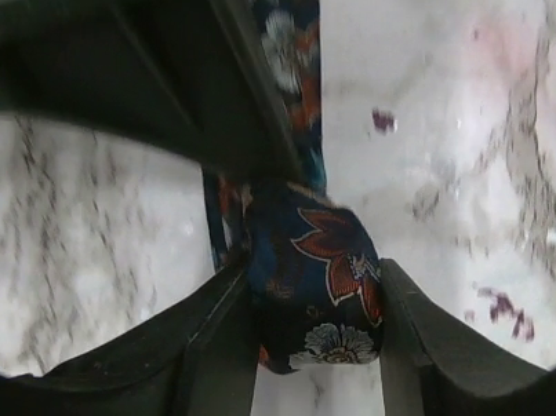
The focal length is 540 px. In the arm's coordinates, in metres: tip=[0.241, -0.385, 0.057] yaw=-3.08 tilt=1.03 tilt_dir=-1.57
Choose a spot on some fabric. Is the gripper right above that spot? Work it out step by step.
Fabric: pixel (313, 274)
Going straight down, the gripper lands at: (317, 272)
Gap right in the picture ≈ -0.002 m
Gap up in the picture ≈ -0.001 m
Picture right, in the arm's axes = (cos(yaw), sin(yaw)) = (cos(-3.08), sin(-3.08)) = (-0.998, -0.062)
Picture up, in the arm's axes = (-sin(yaw), cos(yaw)) = (0.062, -0.998)
Move = gap right · picture right + gap up · picture up = -0.002 · (-0.998, -0.062) + (-0.001) · (0.062, -0.998) = (0.002, 0.001) m
New position = tip + move = (0.241, -0.385) + (0.002, 0.001) = (0.243, -0.384) m
Distance to move = √(0.002² + 0.001²) = 0.002 m
Lined up (within 0.02 m)? 0.002 < 0.02, so yes
